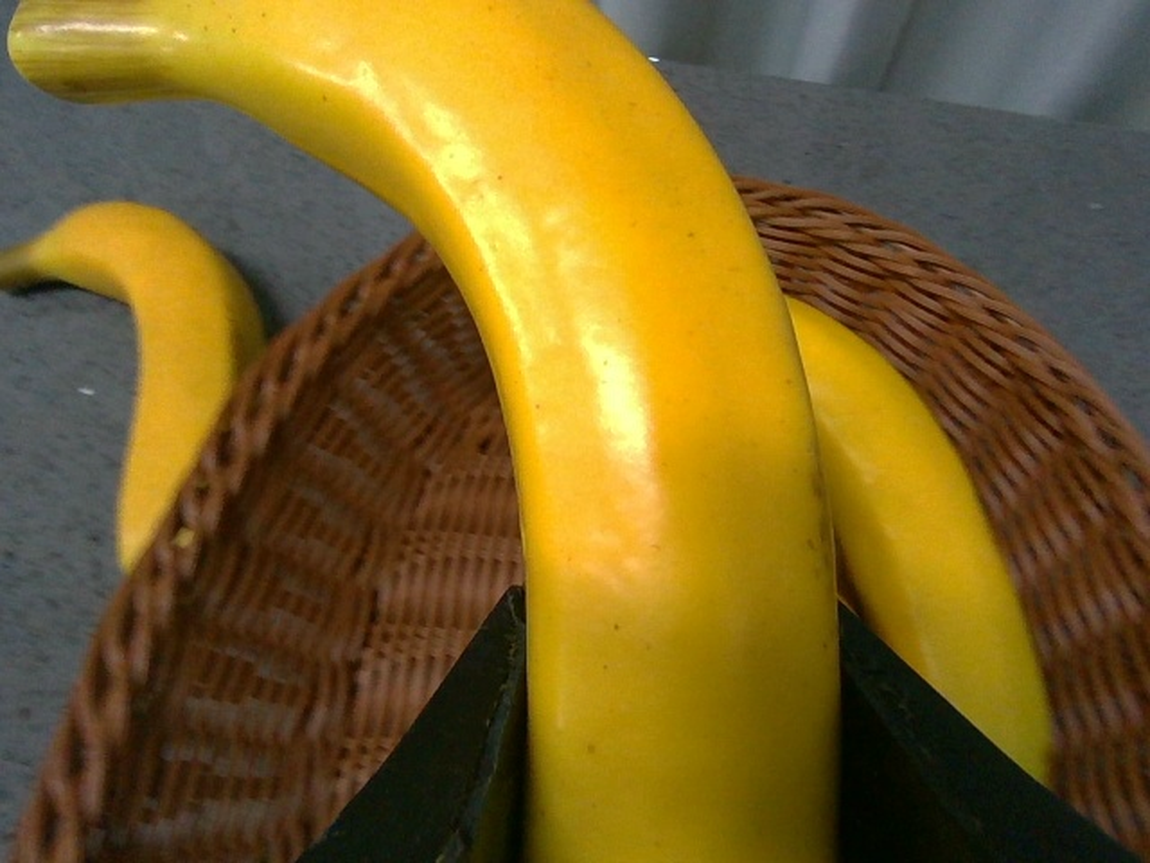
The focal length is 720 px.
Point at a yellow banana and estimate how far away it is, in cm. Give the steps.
Pixel: (911, 529)
Edge pixels: (849, 565), (985, 517)
Size in the image = √((985 - 849)² + (565 - 517)²) = 144 px
Physical size ≈ 3.9 cm
Distance = focal length · physical size / size in the image = 720 · 3.9 / 144 = 19.5 cm
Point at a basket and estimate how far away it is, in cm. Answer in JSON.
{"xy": [333, 552], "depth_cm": 21.2}
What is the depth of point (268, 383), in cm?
19.9
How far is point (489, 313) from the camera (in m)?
0.078
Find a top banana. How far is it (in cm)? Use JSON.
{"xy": [581, 211], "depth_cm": 7.2}
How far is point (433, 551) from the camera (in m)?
0.231
